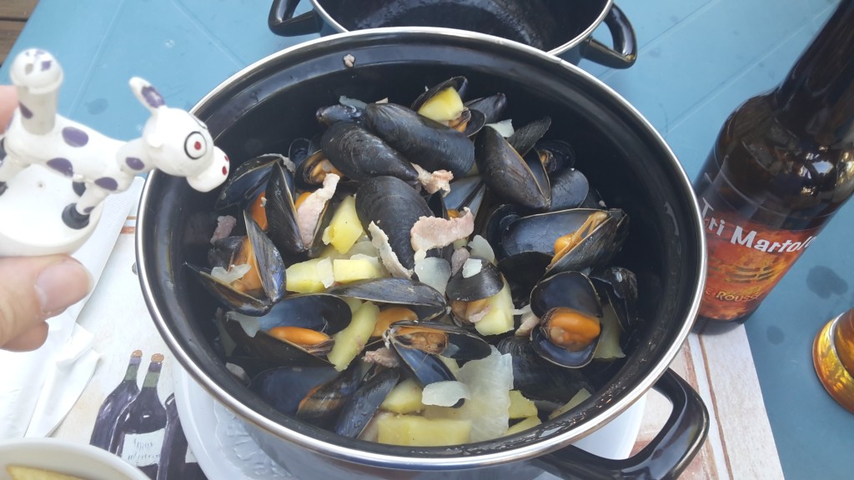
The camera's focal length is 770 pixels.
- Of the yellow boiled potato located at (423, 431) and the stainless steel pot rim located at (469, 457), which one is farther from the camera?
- the yellow boiled potato
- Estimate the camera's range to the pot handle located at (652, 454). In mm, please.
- approximately 294mm
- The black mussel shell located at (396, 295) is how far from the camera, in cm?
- approximately 30.5cm
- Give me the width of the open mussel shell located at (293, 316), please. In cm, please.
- approximately 2.8cm
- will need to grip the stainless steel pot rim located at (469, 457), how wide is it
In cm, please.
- approximately 19.1cm
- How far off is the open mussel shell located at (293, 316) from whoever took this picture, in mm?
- approximately 311mm
